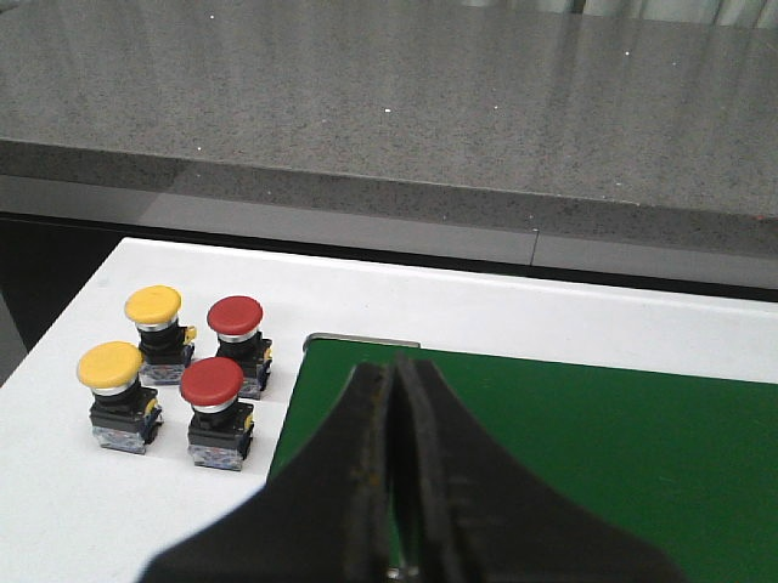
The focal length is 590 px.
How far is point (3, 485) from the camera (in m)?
0.387
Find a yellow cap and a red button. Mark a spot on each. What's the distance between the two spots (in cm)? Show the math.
Yellow cap: pixel (154, 304), depth ≈ 42.3 cm
Red button: pixel (212, 381), depth ≈ 36.8 cm
Offset across the image ≈ 7.2 cm
Depth offset = 42.3 − 36.8 = 5.5 cm
Straight-line distance = √(offset across the image² + depth offset²) = √(7.2² + 5.5²) = 9.1 cm
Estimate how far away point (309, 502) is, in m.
0.069
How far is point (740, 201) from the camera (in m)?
0.528
